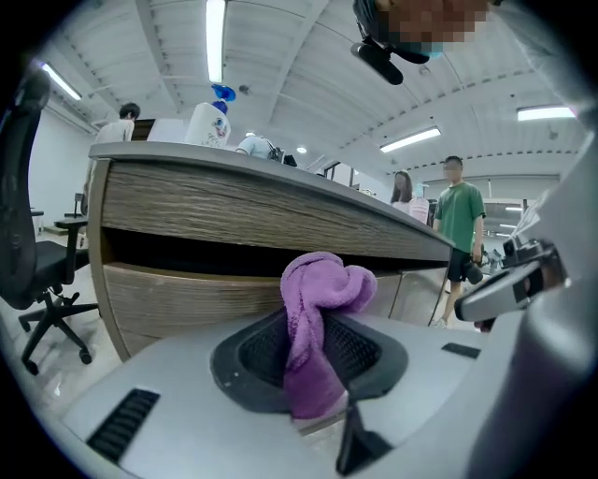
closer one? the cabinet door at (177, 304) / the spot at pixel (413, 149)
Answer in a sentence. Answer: The cabinet door at (177, 304) is in front.
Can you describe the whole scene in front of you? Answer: A purple cloth is at the gripper, in front of a wood-grain piece of furniture with a grey top and a dark gap across its front. Behind it is a bright, white-ceilinged room with several people, including one in a green shirt on the right. A black swivel chair stands on the left, and a white bottle sits on top of the furniture.
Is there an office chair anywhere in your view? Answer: Yes, on the left.
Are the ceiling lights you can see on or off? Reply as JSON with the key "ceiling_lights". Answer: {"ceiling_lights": "on"}
